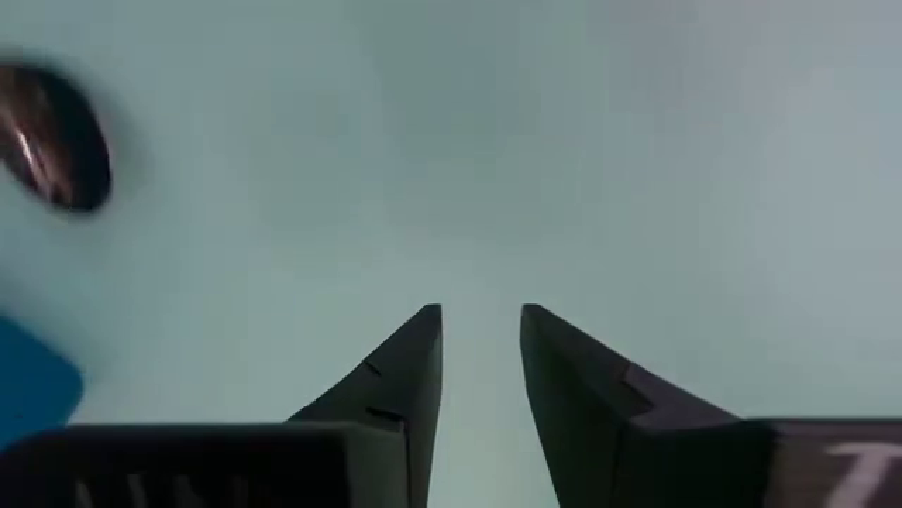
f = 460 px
Is the dark spoon located at the right of the gripper, in this picture? Reply YES or NO. -> NO.
How deep is the dark spoon relative to the fingertips, in the gripper's pointing direction? Use a full sentence. -> Along the gripper's pointing direction, the dark spoon lies ahead of the fingertips by 5.4 centimetres.
What up/down adjustment of the end effector, in its own frame, centers it on the dark spoon? Use a full sentence. -> The TCP, moving up or down in the tool frame to center on the dark spoon, needs to go 3.4 centimetres up.
